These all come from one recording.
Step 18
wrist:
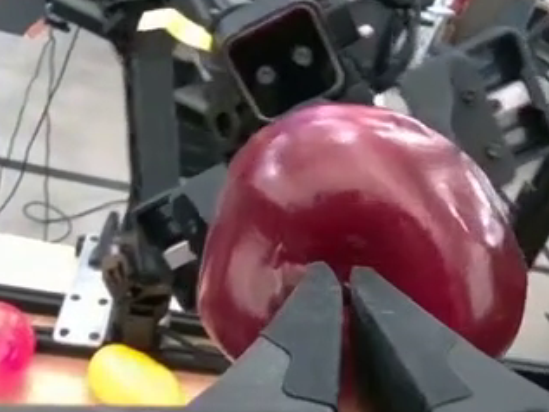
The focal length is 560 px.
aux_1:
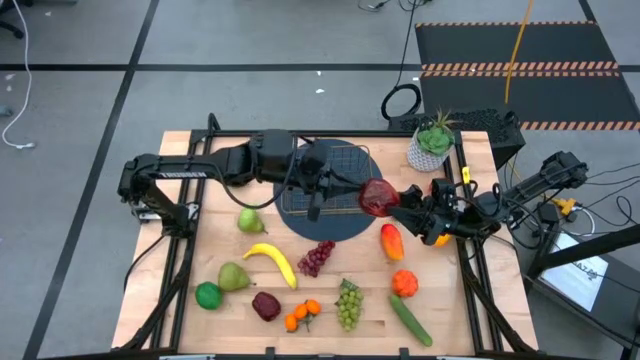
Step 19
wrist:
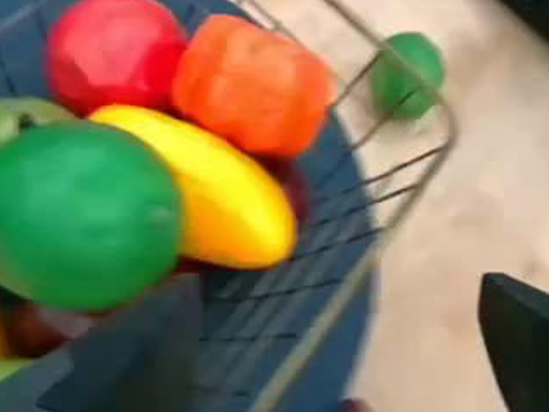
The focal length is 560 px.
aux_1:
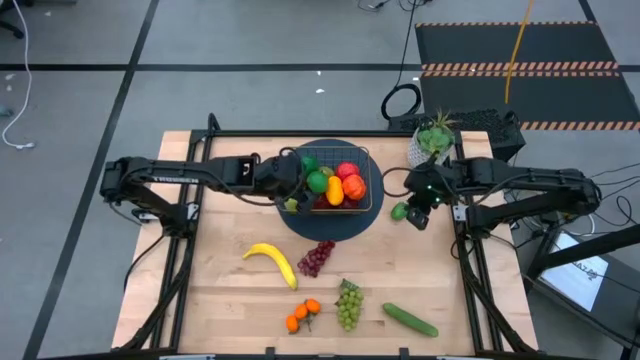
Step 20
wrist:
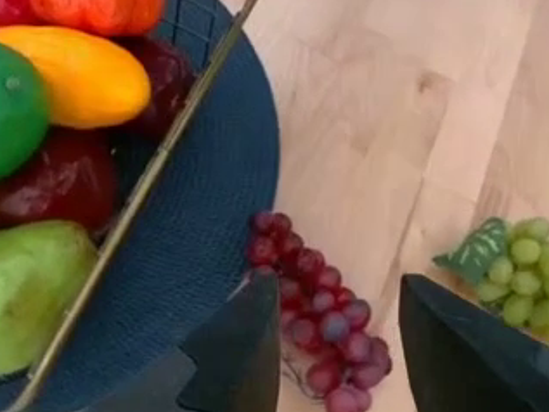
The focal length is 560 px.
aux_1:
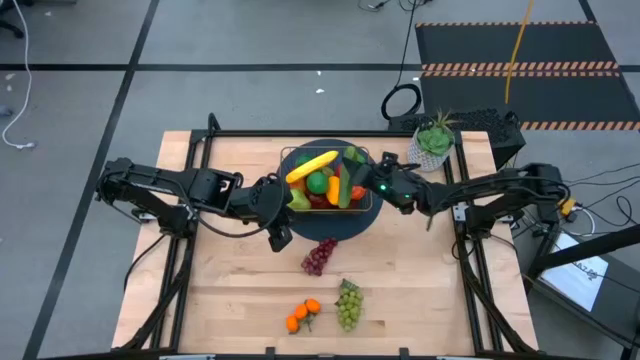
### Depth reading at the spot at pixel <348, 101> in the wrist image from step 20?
About 0.441 m from the camera.

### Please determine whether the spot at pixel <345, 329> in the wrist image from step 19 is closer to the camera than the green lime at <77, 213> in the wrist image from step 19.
no

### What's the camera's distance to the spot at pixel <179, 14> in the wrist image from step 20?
Looks like 0.435 m.

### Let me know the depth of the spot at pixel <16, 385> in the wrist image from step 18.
The camera is 0.518 m from the spot at pixel <16, 385> in the wrist image from step 18.

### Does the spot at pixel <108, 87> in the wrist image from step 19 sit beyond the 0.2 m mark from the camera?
yes

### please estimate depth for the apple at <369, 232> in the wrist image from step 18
0.114 m from the camera.

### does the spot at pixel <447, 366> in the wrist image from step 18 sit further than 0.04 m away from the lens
yes

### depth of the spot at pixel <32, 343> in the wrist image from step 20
That's 0.264 m.

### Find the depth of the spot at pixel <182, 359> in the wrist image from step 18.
Somewhere near 0.603 m.

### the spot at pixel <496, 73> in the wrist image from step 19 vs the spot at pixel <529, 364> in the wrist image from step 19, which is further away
The spot at pixel <496, 73> in the wrist image from step 19 is the farther one.

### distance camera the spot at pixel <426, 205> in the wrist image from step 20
Roughly 0.424 m.

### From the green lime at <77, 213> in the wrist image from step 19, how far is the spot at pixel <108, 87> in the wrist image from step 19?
Estimated: 0.126 m.

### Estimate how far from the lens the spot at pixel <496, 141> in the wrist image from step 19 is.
Around 0.451 m.

